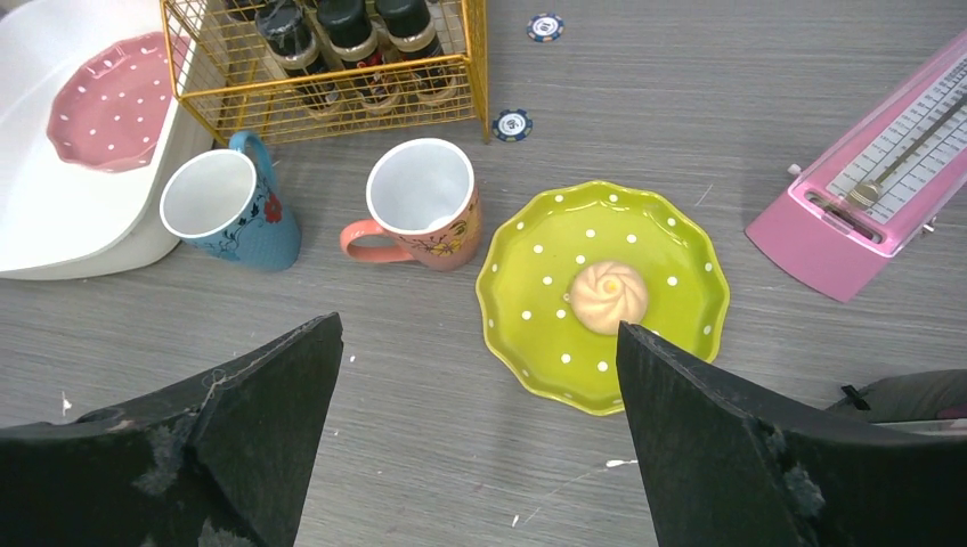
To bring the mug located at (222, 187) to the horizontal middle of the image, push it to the right.
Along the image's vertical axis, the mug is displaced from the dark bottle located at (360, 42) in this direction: down.
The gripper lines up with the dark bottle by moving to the left.
